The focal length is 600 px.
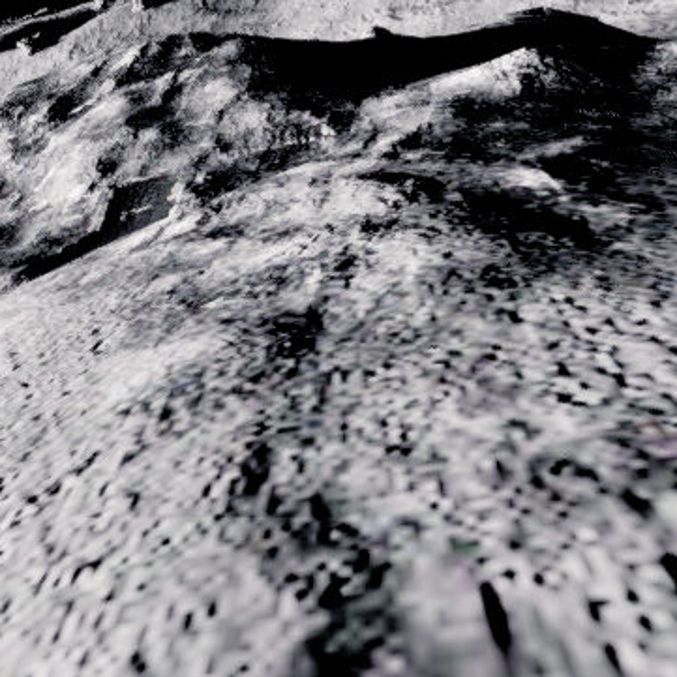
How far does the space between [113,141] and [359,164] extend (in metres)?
2.69

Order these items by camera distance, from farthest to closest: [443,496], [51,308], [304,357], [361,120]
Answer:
1. [361,120]
2. [51,308]
3. [304,357]
4. [443,496]

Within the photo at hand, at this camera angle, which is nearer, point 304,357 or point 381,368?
point 381,368

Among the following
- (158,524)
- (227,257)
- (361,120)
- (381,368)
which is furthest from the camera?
(361,120)

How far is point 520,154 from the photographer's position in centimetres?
260

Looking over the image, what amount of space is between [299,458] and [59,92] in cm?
614

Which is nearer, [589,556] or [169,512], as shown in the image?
[589,556]

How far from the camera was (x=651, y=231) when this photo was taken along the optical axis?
5.79 ft

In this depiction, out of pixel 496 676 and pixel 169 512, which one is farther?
pixel 169 512

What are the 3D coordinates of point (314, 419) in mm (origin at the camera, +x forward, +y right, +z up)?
(1238, -53, -170)

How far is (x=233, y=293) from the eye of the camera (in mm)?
1970

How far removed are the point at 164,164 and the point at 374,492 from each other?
12.6 ft

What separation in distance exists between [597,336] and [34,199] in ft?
15.1

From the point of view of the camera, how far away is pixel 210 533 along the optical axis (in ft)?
3.27

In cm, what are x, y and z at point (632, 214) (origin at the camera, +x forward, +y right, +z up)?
(186, 87, 36)

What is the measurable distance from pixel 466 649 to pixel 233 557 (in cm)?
39

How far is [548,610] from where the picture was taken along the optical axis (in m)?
0.74

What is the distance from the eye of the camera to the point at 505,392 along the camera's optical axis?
3.85 feet

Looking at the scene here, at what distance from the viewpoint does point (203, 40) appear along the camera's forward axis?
630cm

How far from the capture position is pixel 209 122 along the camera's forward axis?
182 inches

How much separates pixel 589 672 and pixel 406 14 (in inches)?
2715

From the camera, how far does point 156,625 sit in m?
0.84

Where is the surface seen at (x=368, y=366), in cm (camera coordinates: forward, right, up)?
(139, 7, -7)
